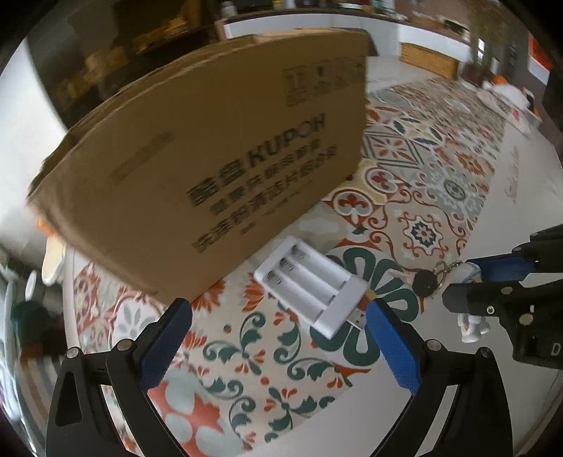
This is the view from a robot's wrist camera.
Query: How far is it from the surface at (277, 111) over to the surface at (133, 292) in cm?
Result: 21.3 cm
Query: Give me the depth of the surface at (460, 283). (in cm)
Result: 8.9 cm
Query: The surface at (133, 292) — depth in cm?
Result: 18.5 cm
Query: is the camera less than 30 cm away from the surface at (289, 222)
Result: yes
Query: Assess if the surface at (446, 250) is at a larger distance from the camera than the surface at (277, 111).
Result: yes
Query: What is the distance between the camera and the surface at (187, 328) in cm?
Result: 9.7 cm
